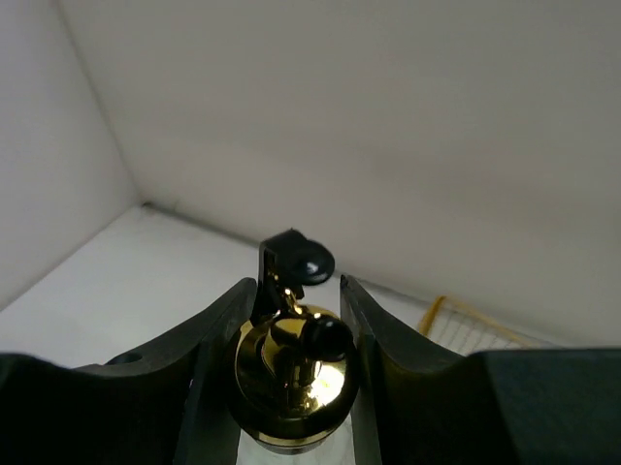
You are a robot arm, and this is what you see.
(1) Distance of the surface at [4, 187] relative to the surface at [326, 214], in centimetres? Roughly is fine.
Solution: 57 centimetres
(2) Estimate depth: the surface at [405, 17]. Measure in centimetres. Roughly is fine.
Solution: 45 centimetres
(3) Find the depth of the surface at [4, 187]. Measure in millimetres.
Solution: 662 millimetres
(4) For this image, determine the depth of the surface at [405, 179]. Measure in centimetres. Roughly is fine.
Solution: 58 centimetres
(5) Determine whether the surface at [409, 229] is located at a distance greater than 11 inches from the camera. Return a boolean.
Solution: True
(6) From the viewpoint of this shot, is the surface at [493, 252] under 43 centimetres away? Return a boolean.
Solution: False
